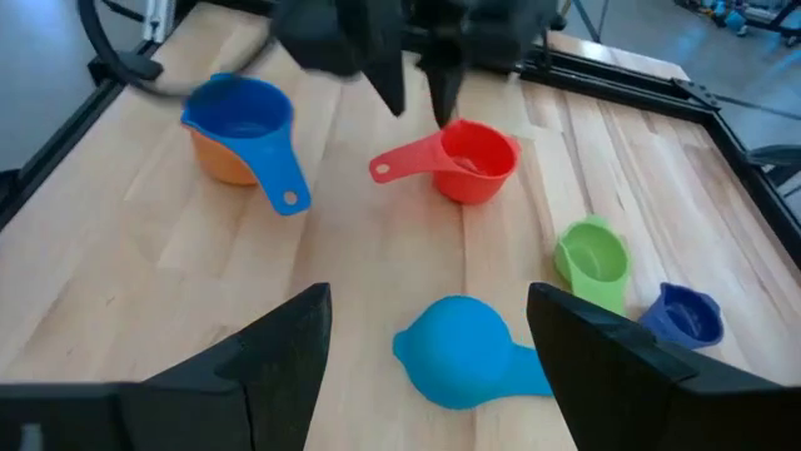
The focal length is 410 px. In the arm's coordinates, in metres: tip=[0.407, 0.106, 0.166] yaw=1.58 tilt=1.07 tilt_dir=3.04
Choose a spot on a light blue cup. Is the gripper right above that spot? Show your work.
Light blue cup: at (238, 108)
Where the gripper would land: (354, 448)
Error right in the picture ≈ -0.125 m
Error up in the picture ≈ 0.249 m
Picture right, in the arm's axes = (cos(yaw), sin(yaw)) = (cos(1.58), sin(1.58)) = (-0.009, 1.000)
Picture up, in the arm's axes = (-sin(yaw), cos(yaw)) = (-1.000, -0.009)
Move = error right * picture right + error up * picture up = -0.125 * (-0.009, 1.000) + 0.249 * (-1.000, -0.009) = (-0.248, -0.127) m
Goal = tip + move = (0.407, 0.106) + (-0.248, -0.127) = (0.159, -0.021) m
Distance to move = sqrt((-0.248)^2 + (-0.127)^2) = 0.279 m
Lined up (within 0.02 m)? 0.279 >= 0.02, so no
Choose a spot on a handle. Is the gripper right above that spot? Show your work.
Handle: at (418, 157)
Where the gripper would land: (354, 448)
Error right in the picture ≈ 0.034 m
Error up in the picture ≈ 0.219 m
Picture right, in the arm's axes = (cos(yaw), sin(yaw)) = (cos(1.58), sin(1.58)) = (-0.009, 1.000)
Picture up, in the arm's axes = (-sin(yaw), cos(yaw)) = (-1.000, -0.009)
Move = error right * picture right + error up * picture up = 0.034 * (-0.009, 1.000) + 0.219 * (-1.000, -0.009) = (-0.219, 0.032) m
Goal = tip + move = (0.407, 0.106) + (-0.219, 0.032) = (0.188, 0.138) m
Distance to move = sqrt((-0.219)^2 + 0.032^2) = 0.221 m
Lined up (within 0.02 m)? 0.221 >= 0.02, so no
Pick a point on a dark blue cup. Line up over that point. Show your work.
Dark blue cup: at (682, 317)
Where the gripper would land: (354, 448)
Error right in the picture ≈ 0.279 m
Error up in the picture ≈ 0.113 m
Picture right, in the arm's axes = (cos(yaw), sin(yaw)) = (cos(1.58), sin(1.58)) = (-0.009, 1.000)
Picture up, in the arm's axes = (-sin(yaw), cos(yaw)) = (-1.000, -0.009)
Move = error right * picture right + error up * picture up = 0.279 * (-0.009, 1.000) + 0.113 * (-1.000, -0.009) = (-0.116, 0.278) m
Goal = tip + move = (0.407, 0.106) + (-0.116, 0.278) = (0.291, 0.384) m
Distance to move = sqrt((-0.116)^2 + 0.278^2) = 0.301 m
Lined up already (within 0.02 m)? 0.301 >= 0.02, so no
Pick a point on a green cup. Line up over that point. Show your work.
Green cup: at (591, 256)
Where the gripper would land: (354, 448)
Error right in the picture ≈ 0.198 m
Error up in the picture ≈ 0.160 m
Picture right, in the arm's axes = (cos(yaw), sin(yaw)) = (cos(1.58), sin(1.58)) = (-0.009, 1.000)
Picture up, in the arm's axes = (-sin(yaw), cos(yaw)) = (-1.000, -0.009)
Move = error right * picture right + error up * picture up = 0.198 * (-0.009, 1.000) + 0.160 * (-1.000, -0.009) = (-0.162, 0.197) m
Goal = tip + move = (0.407, 0.106) + (-0.162, 0.197) = (0.245, 0.303) m
Distance to move = sqrt((-0.162)^2 + 0.197^2) = 0.255 m
Lined up already (within 0.02 m)? 0.255 >= 0.02, so no
